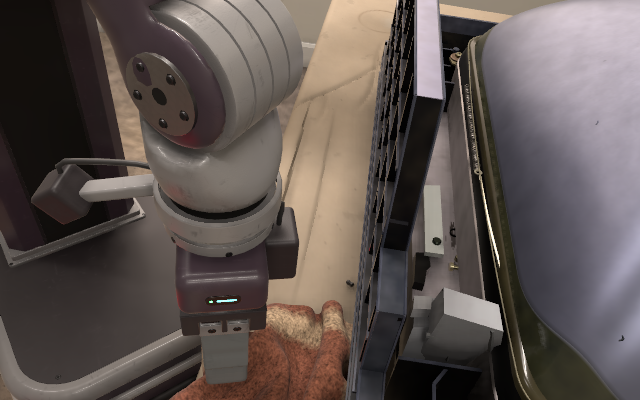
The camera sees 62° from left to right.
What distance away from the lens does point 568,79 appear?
0.42 meters

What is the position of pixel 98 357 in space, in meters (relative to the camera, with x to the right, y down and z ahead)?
(-0.372, 0.265, 0.891)

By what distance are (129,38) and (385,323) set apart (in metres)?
0.19

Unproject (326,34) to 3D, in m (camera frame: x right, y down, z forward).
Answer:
(0.010, -0.258, 0.828)

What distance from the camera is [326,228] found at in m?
0.53

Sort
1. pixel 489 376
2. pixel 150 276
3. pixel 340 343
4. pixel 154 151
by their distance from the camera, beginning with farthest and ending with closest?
pixel 150 276, pixel 340 343, pixel 489 376, pixel 154 151

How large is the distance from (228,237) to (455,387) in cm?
20.8

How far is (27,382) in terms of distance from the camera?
2.790 feet

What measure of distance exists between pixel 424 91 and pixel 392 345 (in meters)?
0.14

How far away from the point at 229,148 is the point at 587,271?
21.7 centimetres

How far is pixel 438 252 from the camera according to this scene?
46.3 cm

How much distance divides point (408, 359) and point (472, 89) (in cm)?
31.1

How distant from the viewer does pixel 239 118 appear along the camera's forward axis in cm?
21.7

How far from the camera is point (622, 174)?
33.0 cm

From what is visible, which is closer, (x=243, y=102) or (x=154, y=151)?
(x=243, y=102)

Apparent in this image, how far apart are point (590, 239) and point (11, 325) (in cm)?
93.9

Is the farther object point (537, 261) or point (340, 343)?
point (340, 343)

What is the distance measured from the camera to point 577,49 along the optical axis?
0.44 meters

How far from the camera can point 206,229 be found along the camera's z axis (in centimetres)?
26.6

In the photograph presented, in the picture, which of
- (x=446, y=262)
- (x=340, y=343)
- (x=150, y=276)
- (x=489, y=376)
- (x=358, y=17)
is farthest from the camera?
(x=150, y=276)

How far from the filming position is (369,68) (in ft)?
2.52

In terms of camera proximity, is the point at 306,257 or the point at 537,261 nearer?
the point at 537,261

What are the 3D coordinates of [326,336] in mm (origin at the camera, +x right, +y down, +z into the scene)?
(5, 106, 411)
